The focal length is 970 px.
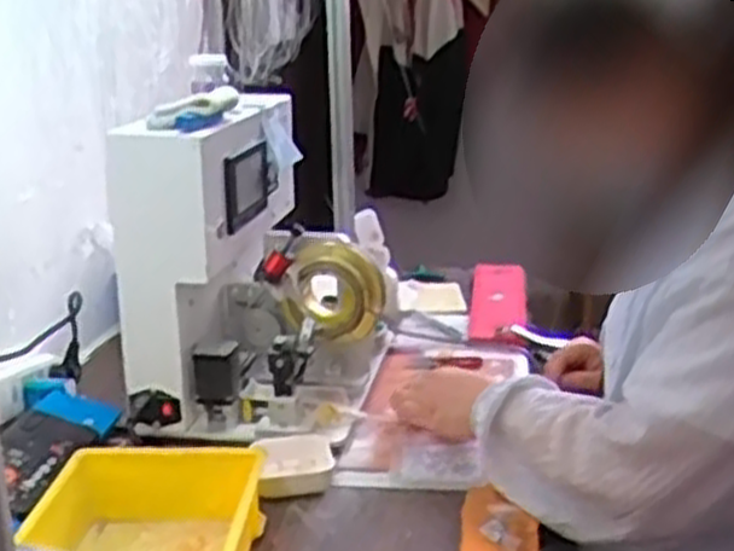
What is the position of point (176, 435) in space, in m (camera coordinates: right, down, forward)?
(-0.201, 0.169, 1.028)

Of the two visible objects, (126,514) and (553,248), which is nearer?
(126,514)

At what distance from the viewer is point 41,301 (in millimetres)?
1163

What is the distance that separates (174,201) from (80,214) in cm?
33.4

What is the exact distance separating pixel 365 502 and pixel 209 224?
30.9 centimetres

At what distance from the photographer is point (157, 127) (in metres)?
0.929

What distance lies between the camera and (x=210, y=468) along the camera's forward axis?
2.920 ft

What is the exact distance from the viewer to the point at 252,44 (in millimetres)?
999

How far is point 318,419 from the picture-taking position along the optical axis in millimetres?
1018

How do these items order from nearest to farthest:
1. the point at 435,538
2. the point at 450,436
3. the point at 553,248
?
the point at 435,538, the point at 450,436, the point at 553,248

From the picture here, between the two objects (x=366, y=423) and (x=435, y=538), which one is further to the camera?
(x=366, y=423)

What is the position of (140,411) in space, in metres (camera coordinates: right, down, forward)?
(-0.236, 0.142, 1.018)

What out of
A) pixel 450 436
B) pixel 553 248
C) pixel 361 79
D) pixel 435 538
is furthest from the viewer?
pixel 361 79

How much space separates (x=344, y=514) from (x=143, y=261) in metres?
0.319

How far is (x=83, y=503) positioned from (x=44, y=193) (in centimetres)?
45.4

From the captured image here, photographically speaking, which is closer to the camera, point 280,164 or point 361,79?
point 280,164

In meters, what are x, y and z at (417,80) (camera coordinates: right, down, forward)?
(0.117, -0.456, 2.261)

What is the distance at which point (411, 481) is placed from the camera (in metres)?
0.942

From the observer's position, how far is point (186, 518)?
0.902 metres

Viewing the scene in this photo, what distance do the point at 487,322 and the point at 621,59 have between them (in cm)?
58.7

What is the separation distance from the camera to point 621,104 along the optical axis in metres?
0.868

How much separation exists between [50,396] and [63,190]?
11.30 inches

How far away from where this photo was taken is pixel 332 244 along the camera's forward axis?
1045 mm
